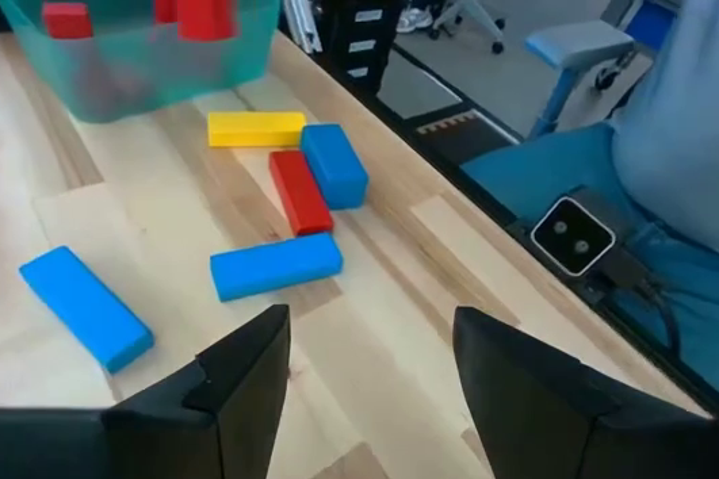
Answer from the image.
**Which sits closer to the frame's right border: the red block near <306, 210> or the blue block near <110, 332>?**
the red block

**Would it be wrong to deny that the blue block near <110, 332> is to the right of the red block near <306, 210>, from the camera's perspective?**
no

